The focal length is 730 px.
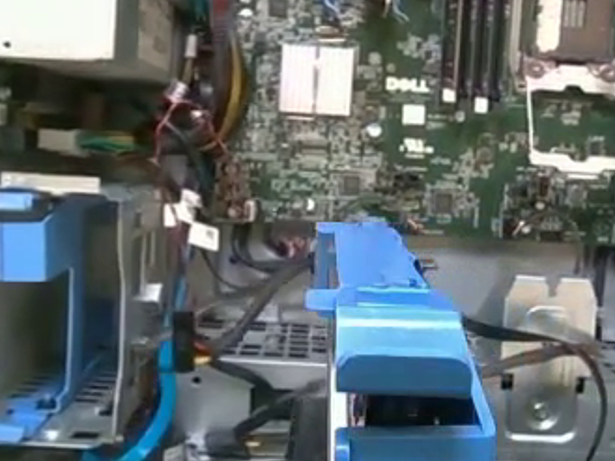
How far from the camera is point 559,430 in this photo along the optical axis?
0.391 m

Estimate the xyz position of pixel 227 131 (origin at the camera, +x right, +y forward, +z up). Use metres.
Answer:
(-0.044, 0.401, 0.055)

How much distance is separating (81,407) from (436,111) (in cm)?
26.6

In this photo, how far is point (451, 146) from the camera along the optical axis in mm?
455

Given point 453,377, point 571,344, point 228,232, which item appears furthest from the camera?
point 228,232

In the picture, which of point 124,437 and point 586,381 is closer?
point 124,437

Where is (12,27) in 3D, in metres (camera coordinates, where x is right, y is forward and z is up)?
(-0.125, 0.306, 0.086)

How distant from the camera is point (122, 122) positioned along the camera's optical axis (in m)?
0.456

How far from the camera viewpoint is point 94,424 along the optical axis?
1.177 feet

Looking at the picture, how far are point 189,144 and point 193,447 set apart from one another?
0.157 m

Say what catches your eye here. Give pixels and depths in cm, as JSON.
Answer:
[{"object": "disk", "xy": [402, 437], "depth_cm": 9.8}]

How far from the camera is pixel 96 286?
0.397 meters

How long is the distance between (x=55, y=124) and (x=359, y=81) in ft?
0.596

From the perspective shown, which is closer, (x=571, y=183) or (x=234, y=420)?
(x=234, y=420)

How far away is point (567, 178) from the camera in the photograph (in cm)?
45.7

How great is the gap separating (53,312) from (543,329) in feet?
0.900

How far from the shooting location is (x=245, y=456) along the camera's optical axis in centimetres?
37.5

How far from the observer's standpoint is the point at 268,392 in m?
0.386
